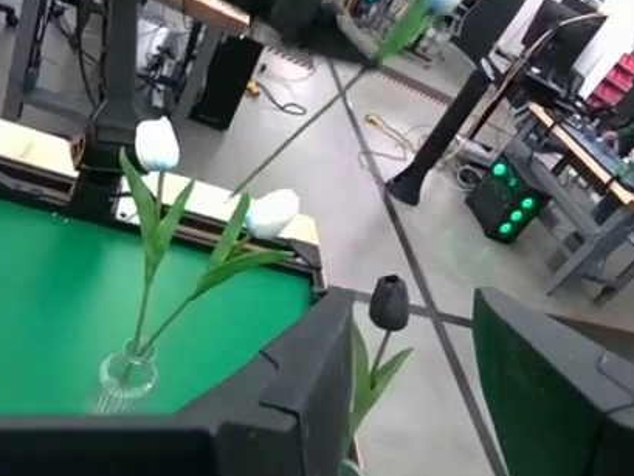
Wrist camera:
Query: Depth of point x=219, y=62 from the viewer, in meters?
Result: 2.54 metres
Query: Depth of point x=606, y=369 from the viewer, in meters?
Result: 0.07 metres
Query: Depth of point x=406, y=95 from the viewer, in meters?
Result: 5.06 metres
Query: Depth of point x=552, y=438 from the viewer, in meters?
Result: 0.07 metres
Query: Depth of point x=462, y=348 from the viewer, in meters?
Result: 2.46 metres
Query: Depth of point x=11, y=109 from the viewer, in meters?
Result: 1.88 metres
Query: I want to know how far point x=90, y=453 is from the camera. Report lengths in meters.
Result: 0.03 metres
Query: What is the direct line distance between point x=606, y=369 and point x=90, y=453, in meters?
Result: 0.06 metres
